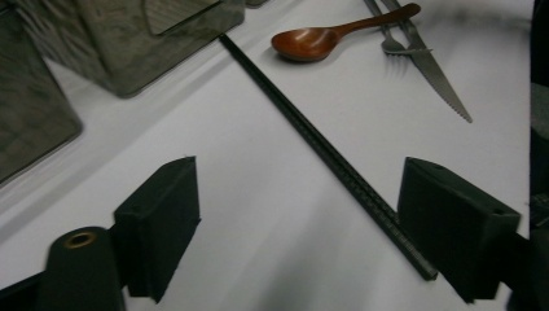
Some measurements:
Query: How much is the distance from the chopsticks at (324,147) to pixel (447,80) (cm)? No need to be exact.
Result: 14
Query: How far away does the chopsticks at (324,147) sit from the point where this was shot (cm)? No need to be exact.
Result: 19
Query: From where this photo was taken, how far away is pixel (475,93) (cm)? No need to be exact.
Result: 24
Query: Between pixel (387,182) and pixel (352,193), how far is it (cm)? No need to be exact.
Result: 3
